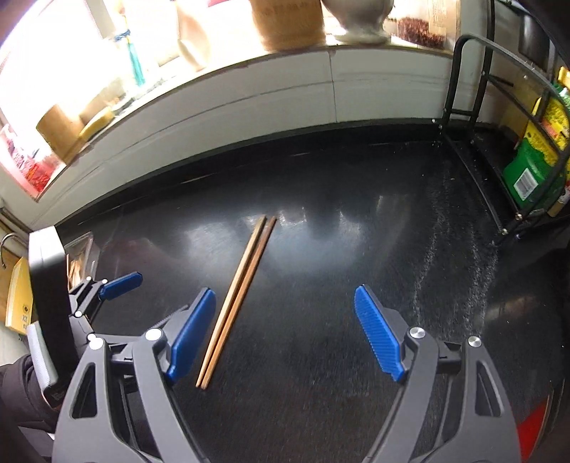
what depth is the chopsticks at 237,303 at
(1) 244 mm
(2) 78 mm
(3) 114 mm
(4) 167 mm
(1) 244 mm
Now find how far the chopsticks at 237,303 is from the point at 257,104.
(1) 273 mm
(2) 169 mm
(1) 273 mm
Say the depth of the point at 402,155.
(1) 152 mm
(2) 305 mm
(2) 305 mm
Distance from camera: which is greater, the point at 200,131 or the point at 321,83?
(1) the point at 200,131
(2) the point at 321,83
(1) the point at 200,131
